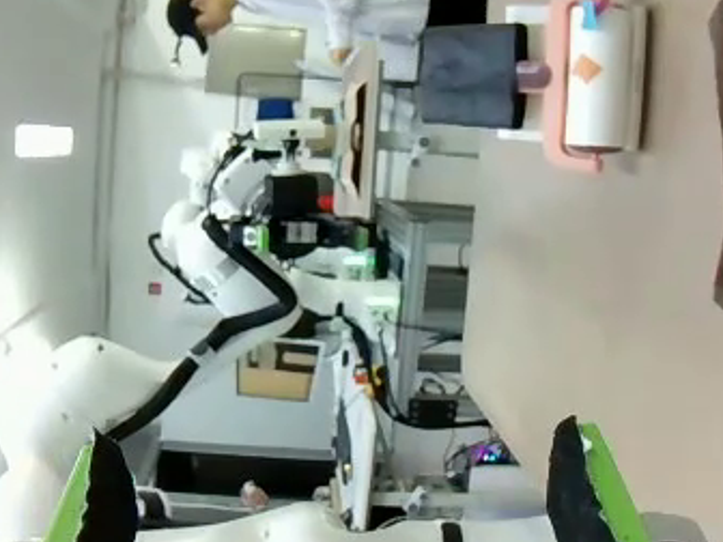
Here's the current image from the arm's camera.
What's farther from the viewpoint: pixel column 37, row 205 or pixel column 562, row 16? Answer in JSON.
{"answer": "pixel column 37, row 205"}
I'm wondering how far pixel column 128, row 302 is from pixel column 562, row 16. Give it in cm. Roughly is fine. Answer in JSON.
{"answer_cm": 549}
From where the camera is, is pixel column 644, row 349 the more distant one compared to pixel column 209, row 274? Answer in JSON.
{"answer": false}
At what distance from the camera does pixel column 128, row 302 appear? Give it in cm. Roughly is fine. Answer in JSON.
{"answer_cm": 569}
